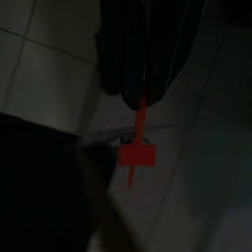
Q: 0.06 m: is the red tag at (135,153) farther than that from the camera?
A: yes
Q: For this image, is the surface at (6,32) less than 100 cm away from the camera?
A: yes
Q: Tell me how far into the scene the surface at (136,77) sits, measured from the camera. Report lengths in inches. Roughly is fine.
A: 3
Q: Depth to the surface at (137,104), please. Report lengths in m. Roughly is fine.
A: 0.10
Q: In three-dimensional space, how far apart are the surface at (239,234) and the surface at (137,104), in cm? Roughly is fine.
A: 102
